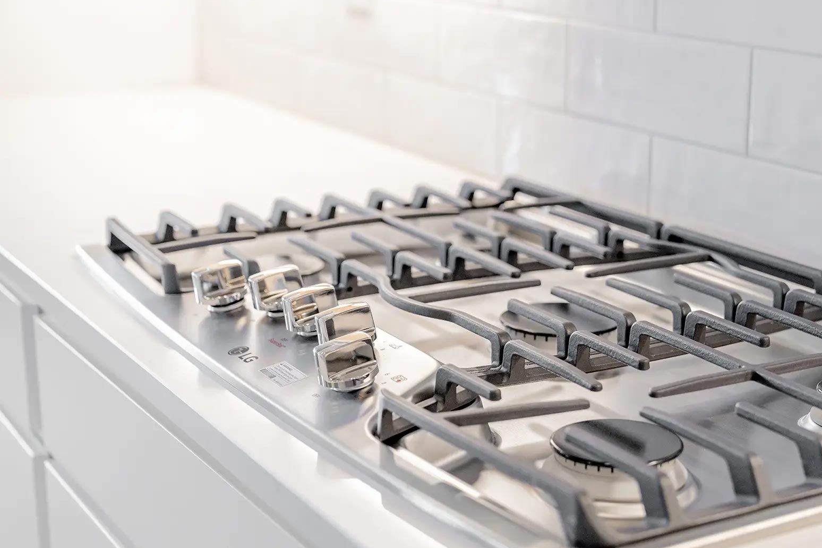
Query: At what distance from the camera does the black burner cap at [620, 436] appear? I need it in centimetres. Answer in JSON.
Result: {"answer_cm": 113.4}
Query: Is point [666, 134] located more distant from the camera compared to point [263, 435]? Answer in JSON.
Result: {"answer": true}
Query: What's the camera depth reading for point [758, 498]? I need it in centimetres. Answer in JSON.
Result: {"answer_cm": 106.1}
Query: Next: depth of point [225, 375] minus depth of the round burner at [613, 480]. I need it in centimetres. Answer in JSON.
Result: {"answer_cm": 17.1}
Query: If you stretched a string from the round burner at [613, 480] straight to the black burner cap at [620, 436], how long would it be? I need it in centimetres. Answer in JSON.
Result: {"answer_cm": 4.2}
